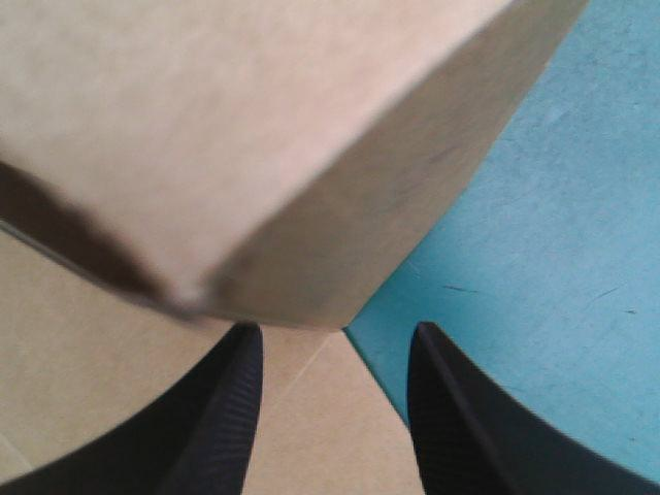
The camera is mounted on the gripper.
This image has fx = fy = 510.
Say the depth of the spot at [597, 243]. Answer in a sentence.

In this image, the depth of the spot at [597, 243] is roughly 239 mm.

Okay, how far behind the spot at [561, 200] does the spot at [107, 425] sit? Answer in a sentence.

Along the depth axis, the spot at [107, 425] lies beyond the spot at [561, 200] by 37 mm.

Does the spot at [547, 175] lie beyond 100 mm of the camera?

yes

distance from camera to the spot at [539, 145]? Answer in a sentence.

The spot at [539, 145] is at a depth of 245 mm.

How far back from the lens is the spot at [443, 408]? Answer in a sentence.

The estimated depth of the spot at [443, 408] from the camera is 90 mm.

